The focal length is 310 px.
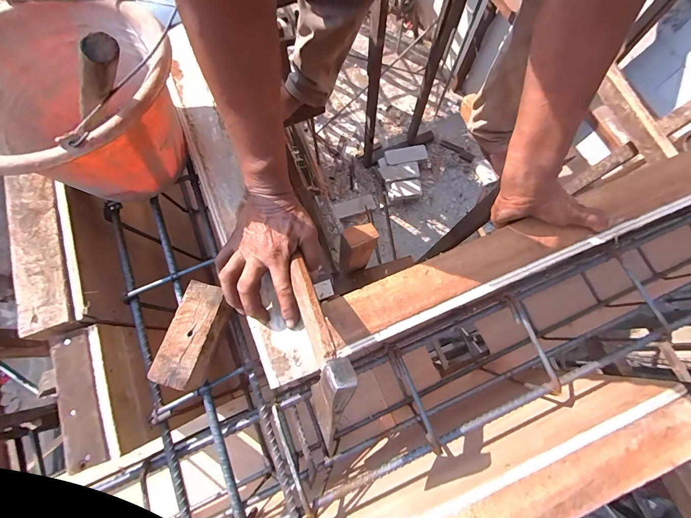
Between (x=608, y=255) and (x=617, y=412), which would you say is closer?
(x=617, y=412)

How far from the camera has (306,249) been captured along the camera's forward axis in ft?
1.259

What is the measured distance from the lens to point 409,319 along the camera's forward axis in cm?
39.8

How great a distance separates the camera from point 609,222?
0.407 metres

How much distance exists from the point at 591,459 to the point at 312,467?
40.3 centimetres

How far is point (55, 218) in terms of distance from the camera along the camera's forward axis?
1.360 ft

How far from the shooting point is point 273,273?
0.364 m

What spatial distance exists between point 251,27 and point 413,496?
540mm

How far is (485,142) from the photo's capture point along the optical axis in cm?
89.3

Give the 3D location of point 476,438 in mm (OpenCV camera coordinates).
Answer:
(196, 268, 466)

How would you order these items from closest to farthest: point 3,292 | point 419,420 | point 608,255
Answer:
point 608,255, point 419,420, point 3,292

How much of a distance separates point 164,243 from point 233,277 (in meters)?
0.165

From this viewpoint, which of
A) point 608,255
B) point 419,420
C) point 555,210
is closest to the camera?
point 555,210

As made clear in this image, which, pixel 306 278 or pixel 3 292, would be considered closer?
pixel 306 278

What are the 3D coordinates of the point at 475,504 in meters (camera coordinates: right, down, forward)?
(0.146, 0.277, 0.352)

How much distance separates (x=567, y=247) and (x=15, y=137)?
71.2cm

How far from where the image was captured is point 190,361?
0.362 meters

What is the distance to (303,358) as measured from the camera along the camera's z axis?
14.74 inches

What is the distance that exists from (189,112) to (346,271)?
0.508 metres

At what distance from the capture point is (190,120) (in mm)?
463

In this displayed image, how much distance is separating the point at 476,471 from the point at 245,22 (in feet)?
1.766

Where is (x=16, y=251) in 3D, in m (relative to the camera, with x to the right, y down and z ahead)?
(-0.412, -0.009, 0.391)

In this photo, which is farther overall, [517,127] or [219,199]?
[219,199]
